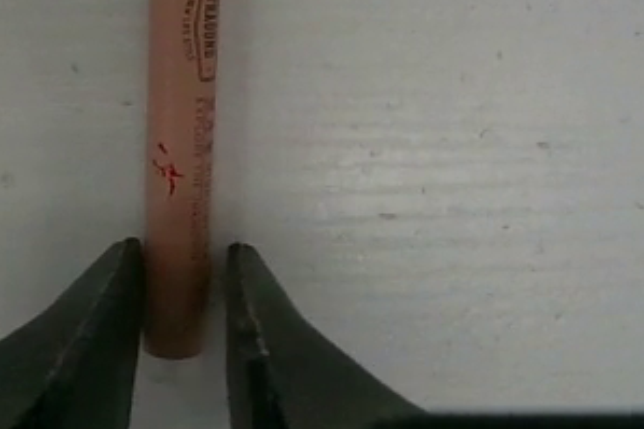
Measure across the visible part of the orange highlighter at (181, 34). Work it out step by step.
Actual size ≈ 1.0 cm
Edge pixels: (150, 34), (215, 36)
Size in the image = sqrt((215 - 150)^2 + (36 - 34)^2) = 65 px
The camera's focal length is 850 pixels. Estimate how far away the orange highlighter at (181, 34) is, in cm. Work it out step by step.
Depth = focal length * actual size / size in the image = 850 * 1.0 / 65 = 13.1 cm
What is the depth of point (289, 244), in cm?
14.8
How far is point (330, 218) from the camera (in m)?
0.147
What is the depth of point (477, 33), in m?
0.139
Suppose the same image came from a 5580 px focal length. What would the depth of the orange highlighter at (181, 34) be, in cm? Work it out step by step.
Depth = focal length * actual size / size in the image = 5580 * 1.0 / 65 = 85.8 cm
